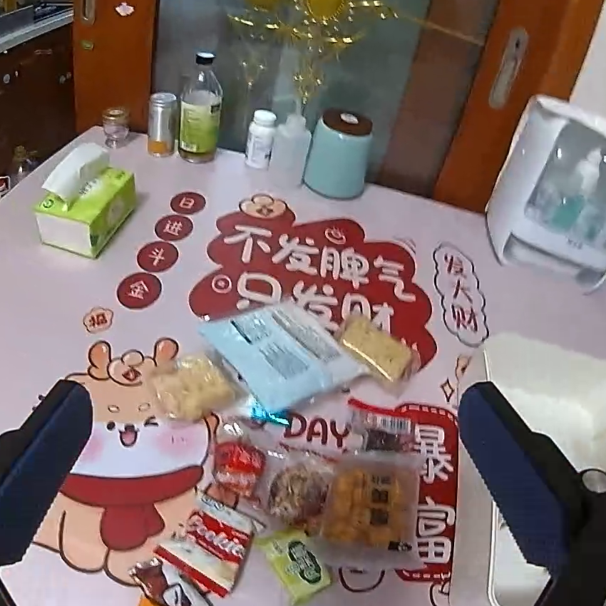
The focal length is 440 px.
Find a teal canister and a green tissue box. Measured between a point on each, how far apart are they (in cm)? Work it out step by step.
Teal canister: pixel (342, 136), depth ≈ 68.5 cm
Green tissue box: pixel (80, 226), depth ≈ 52.5 cm
Difference in the image plane ≈ 39.2 cm
Depth difference = 68.5 - 52.5 = 16.0 cm
Total distance = √(difference in the image plane² + depth difference²) = √(39.2² + 16.0²) = 42.3 cm
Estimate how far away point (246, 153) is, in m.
0.828
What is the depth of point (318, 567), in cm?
30.4
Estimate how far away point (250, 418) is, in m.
0.420
